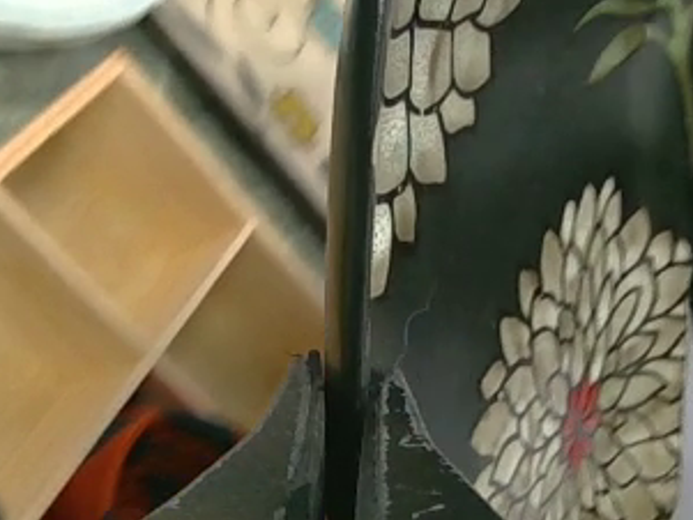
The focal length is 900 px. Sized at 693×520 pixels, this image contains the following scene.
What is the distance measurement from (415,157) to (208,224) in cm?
19.6

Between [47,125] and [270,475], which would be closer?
[270,475]

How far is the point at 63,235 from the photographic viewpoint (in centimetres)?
35.0

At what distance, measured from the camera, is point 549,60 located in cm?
20.4

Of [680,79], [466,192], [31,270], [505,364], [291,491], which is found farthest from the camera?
[31,270]

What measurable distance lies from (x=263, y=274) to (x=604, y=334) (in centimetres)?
16.0

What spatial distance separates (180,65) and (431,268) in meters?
0.259

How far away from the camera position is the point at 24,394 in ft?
1.041

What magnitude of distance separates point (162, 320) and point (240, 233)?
0.048 metres

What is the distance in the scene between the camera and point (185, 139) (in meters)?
0.340

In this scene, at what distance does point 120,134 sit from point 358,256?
233 mm

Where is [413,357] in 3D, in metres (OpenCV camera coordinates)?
(0.014, 0.020, 0.187)

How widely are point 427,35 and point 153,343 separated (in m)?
0.176

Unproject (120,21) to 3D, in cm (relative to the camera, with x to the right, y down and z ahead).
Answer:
(-8.3, -8.8, 33.9)

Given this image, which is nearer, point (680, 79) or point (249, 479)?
point (249, 479)

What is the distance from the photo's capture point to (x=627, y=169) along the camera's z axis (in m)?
0.242

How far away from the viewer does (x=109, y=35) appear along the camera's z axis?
39.8 cm

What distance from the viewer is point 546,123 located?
211 millimetres

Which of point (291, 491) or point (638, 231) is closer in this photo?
point (291, 491)

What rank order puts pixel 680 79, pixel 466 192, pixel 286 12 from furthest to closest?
pixel 286 12 → pixel 680 79 → pixel 466 192

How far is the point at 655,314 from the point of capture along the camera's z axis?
0.863 ft

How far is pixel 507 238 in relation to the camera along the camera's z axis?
0.208 m

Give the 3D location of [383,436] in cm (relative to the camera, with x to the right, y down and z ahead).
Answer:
(0.4, 2.1, 10.7)
